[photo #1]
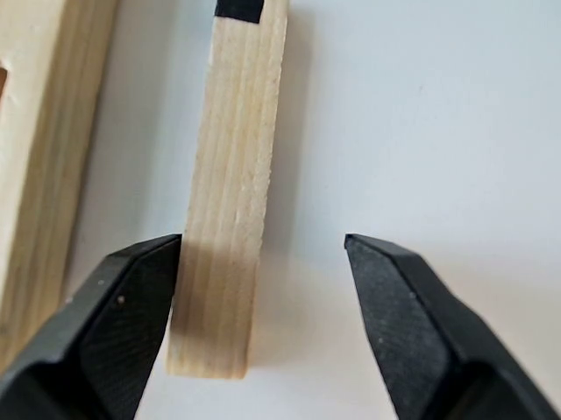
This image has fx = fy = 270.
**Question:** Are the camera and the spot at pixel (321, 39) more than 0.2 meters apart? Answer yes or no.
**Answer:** no

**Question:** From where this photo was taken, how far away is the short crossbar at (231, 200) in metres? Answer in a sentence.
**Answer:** The z-distance from the camera to the short crossbar at (231, 200) is 0.094 meters.

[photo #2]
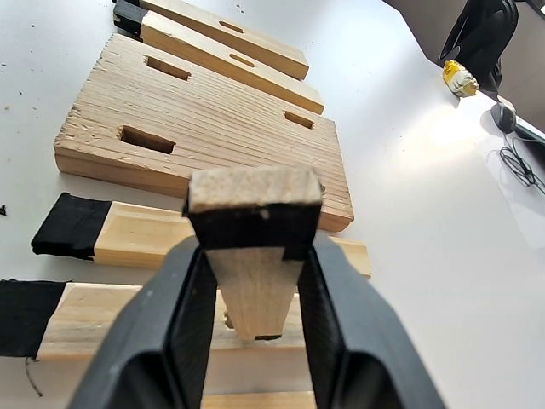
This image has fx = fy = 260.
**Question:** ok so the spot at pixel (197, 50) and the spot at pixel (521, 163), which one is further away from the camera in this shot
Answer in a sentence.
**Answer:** Checking the spot at pixel (197, 50) against the spot at pixel (521, 163), the farther from the camera turns out to be the spot at pixel (521, 163).

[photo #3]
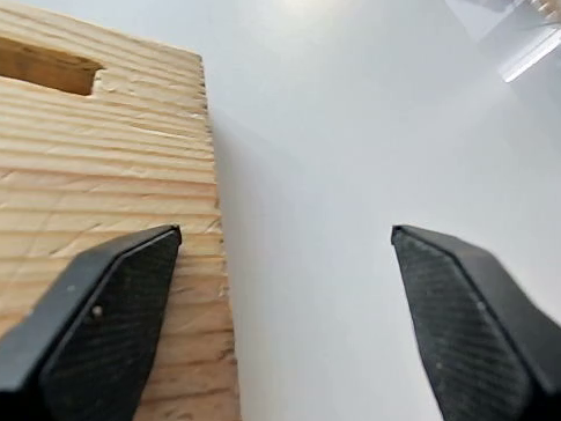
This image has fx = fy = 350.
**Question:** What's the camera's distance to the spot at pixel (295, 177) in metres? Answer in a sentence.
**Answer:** The image puts the spot at pixel (295, 177) at a depth of 0.149 meters.

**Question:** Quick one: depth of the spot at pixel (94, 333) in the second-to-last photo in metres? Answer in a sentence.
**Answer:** The camera's distance to the spot at pixel (94, 333) in the second-to-last photo comes out to 0.123 meters.

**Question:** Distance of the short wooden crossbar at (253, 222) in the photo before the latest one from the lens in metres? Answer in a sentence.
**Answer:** The short wooden crossbar at (253, 222) in the photo before the latest one appears at a camera distance of 0.067 meters.

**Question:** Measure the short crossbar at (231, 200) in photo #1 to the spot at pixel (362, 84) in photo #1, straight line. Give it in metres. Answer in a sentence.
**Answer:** The real-world distance between the short crossbar at (231, 200) in photo #1 and the spot at pixel (362, 84) in photo #1 is approximately 0.081 meters.

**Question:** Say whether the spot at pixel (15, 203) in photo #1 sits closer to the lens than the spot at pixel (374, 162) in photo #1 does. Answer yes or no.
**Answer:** yes

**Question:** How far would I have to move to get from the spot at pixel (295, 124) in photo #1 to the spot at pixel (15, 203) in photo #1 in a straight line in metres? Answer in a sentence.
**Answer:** The direct distance between the spot at pixel (295, 124) in photo #1 and the spot at pixel (15, 203) in photo #1 works out to 0.104 meters.

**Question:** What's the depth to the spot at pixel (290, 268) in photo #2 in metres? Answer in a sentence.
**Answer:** The distance from the camera to the spot at pixel (290, 268) in photo #2 is 0.084 meters.

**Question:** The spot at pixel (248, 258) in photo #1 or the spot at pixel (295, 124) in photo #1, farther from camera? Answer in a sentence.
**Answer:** Of the spot at pixel (248, 258) in photo #1 and the spot at pixel (295, 124) in photo #1, the one with the larger depth is the spot at pixel (295, 124) in photo #1.

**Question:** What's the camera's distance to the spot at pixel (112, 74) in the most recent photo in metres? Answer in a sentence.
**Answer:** Relative to the camera, the spot at pixel (112, 74) in the most recent photo sits at a depth of 0.121 meters.

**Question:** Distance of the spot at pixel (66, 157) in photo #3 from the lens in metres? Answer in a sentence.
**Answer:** Relative to the camera, the spot at pixel (66, 157) in photo #3 sits at a depth of 0.101 meters.

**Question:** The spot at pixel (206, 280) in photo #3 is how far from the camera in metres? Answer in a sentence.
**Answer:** Measured from the camera, the spot at pixel (206, 280) in photo #3 is 0.100 meters away.

